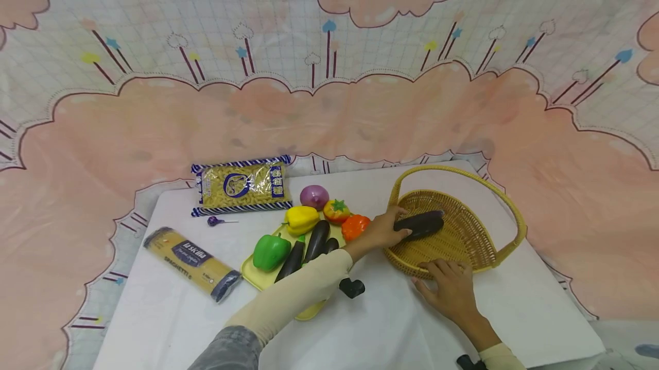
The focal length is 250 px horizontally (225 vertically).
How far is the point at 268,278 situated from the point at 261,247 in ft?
0.293

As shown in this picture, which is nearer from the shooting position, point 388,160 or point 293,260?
point 293,260

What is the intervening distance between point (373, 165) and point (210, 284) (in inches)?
22.38

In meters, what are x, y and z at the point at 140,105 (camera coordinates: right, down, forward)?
(-0.398, -0.181, 0.500)

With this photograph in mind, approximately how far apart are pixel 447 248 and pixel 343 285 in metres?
0.330

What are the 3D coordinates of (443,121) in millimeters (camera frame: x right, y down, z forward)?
(300, -196, 686)

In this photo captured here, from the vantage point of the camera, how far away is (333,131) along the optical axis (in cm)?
67.3

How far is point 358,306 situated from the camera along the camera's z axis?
0.538 meters

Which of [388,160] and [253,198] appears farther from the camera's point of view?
[388,160]

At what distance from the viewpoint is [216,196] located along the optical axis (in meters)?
0.679

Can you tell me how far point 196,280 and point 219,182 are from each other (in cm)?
27.7

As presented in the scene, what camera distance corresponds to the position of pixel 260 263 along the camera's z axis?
1.813 feet

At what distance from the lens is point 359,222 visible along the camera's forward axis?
61.3cm

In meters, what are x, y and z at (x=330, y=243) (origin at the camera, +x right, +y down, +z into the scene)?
(-0.014, 0.160, 0.610)

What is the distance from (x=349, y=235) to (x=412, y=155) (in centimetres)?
36.3

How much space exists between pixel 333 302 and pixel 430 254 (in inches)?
10.38

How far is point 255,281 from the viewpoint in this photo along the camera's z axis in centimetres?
57.3

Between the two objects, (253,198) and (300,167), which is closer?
(253,198)

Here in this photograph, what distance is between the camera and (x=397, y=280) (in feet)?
1.862

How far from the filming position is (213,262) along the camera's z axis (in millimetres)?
579

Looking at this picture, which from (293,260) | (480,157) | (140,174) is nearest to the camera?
(293,260)

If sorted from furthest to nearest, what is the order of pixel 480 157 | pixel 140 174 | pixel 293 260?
pixel 480 157
pixel 140 174
pixel 293 260

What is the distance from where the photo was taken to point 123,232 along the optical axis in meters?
0.616
